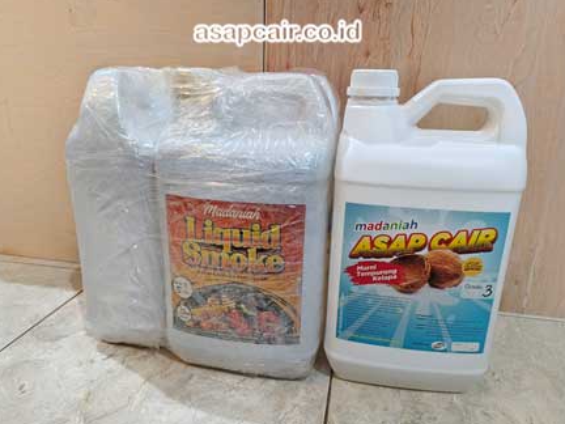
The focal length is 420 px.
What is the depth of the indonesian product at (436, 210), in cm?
46.0
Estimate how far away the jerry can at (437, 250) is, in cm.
46.0
